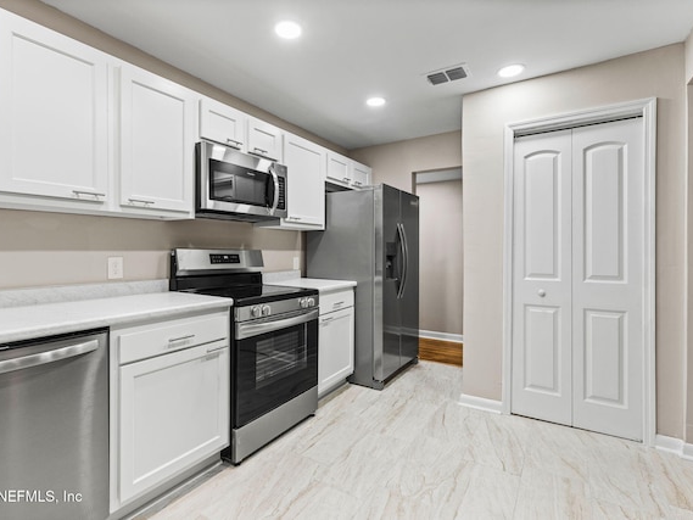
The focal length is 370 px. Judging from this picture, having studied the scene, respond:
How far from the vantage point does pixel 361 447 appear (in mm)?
2337

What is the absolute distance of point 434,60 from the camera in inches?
98.8

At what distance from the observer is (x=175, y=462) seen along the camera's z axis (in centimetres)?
180

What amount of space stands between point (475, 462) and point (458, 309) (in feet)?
10.2

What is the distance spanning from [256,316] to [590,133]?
8.37 ft

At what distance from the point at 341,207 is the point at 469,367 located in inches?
70.2

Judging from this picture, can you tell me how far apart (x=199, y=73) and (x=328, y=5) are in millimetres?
1210

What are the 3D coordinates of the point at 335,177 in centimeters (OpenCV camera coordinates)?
(-11, -83, 369)

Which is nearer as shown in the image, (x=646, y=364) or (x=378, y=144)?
(x=646, y=364)

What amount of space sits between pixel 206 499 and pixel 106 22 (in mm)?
2624

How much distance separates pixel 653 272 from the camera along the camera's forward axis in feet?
7.81

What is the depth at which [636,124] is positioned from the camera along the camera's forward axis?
8.08ft

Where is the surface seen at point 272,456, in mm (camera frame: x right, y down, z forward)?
(-448, 1175, 2210)

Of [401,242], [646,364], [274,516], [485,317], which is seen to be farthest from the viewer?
[401,242]

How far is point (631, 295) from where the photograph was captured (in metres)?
2.48

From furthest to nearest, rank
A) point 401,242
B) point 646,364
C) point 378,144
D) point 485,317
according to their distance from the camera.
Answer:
1. point 378,144
2. point 401,242
3. point 485,317
4. point 646,364

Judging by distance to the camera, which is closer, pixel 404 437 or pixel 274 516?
pixel 274 516

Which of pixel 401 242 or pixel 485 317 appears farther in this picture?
pixel 401 242

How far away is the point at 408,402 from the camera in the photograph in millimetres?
3053

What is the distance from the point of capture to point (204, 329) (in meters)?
1.93

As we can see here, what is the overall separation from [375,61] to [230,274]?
186 cm

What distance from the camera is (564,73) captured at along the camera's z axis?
8.67 feet

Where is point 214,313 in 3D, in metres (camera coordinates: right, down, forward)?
(-0.72, 0.29, 2.01)
